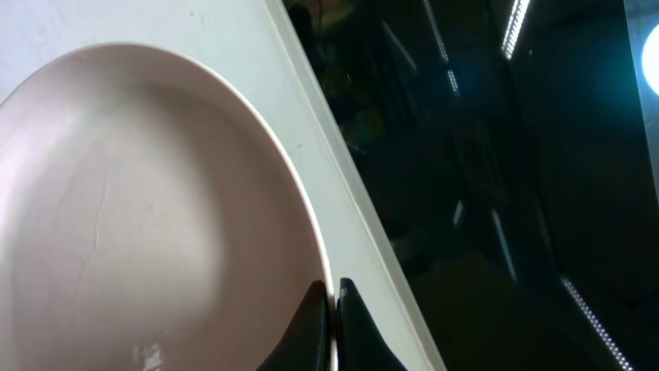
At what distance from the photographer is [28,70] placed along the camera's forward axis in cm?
40.4

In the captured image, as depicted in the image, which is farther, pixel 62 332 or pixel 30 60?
pixel 30 60

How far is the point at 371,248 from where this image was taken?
0.496 metres

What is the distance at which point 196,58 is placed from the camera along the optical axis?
40.8 centimetres

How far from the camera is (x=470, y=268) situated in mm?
613

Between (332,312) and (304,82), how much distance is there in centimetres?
39.5

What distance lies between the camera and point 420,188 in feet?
1.871

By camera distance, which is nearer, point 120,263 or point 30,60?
point 120,263

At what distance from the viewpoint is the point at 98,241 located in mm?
136

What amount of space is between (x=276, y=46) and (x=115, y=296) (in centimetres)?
35.9

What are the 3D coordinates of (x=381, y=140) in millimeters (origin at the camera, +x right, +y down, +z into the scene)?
(89, -71, 543)

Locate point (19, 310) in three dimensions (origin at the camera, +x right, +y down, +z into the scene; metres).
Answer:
(-0.128, 0.053, 0.138)

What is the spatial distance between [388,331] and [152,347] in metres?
0.455

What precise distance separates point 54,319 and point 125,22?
15.11 inches

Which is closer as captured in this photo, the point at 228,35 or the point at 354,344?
the point at 354,344

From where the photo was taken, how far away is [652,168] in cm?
50.5

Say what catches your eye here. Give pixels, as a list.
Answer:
- black tray (494, 155)

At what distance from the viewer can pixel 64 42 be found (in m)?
0.399
